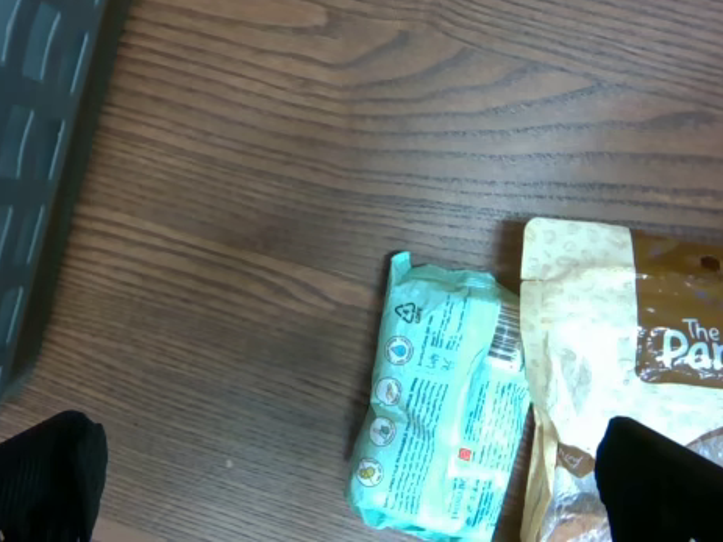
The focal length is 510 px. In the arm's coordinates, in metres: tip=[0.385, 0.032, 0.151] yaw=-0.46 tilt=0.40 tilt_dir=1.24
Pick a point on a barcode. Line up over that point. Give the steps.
Barcode: pixel (506, 352)
Spot straight below the gripper: (360, 312)
Gap right in the picture ≈ 0.067 m
Gap up in the picture ≈ -0.013 m
Picture right, in the arm's axes = (cos(yaw), sin(yaw)) = (cos(-0.46), sin(-0.46)) = (0.896, -0.444)
Picture up, in the arm's axes = (-sin(yaw), cos(yaw)) = (0.444, 0.896)
Move = gap right × picture right + gap up × picture up = 0.067 × (0.896, -0.444) + (-0.013) × (0.444, 0.896) = (0.054, -0.041) m
Target = tip + move = (0.385, 0.032) + (0.054, -0.041) = (0.439, -0.009) m
Distance to move = √(0.054² + (-0.041)²) = 0.068 m
Already lined up (within 0.02 m)? 0.068 ≥ 0.02, so no
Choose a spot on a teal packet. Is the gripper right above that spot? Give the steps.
Teal packet: pixel (441, 435)
Spot straight below the gripper: (360, 312)
Gap right in the picture ≈ 0.037 m
Gap up in the picture ≈ -0.050 m
Picture right, in the arm's axes = (cos(yaw), sin(yaw)) = (cos(-0.46), sin(-0.46)) = (0.896, -0.444)
Picture up, in the arm's axes = (-sin(yaw), cos(yaw)) = (0.444, 0.896)
Move = gap right × picture right + gap up × picture up = 0.037 × (0.896, -0.444) + (-0.050) × (0.444, 0.896) = (0.011, -0.061) m
Target = tip + move = (0.385, 0.032) + (0.011, -0.061) = (0.396, -0.029) m
Distance to move = √(0.011² + (-0.061)²) = 0.062 m
Lined up (within 0.02 m)? 0.062 ≥ 0.02, so no
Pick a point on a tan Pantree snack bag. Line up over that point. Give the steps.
Tan Pantree snack bag: pixel (683, 331)
Spot straight below the gripper: (360, 312)
Gap right in the picture ≈ 0.125 m
Gap up in the picture ≈ 0.003 m
Picture right, in the arm's axes = (cos(yaw), sin(yaw)) = (cos(-0.46), sin(-0.46)) = (0.896, -0.444)
Picture up, in the arm's axes = (-sin(yaw), cos(yaw)) = (0.444, 0.896)
Move = gap right × picture right + gap up × picture up = 0.125 × (0.896, -0.444) + 0.003 × (0.444, 0.896) = (0.113, -0.053) m
Target = tip + move = (0.385, 0.032) + (0.113, -0.053) = (0.498, -0.021) m
Distance to move = √(0.113² + (-0.053)²) = 0.125 m
Already lined up (within 0.02 m)? 0.125 ≥ 0.02, so no
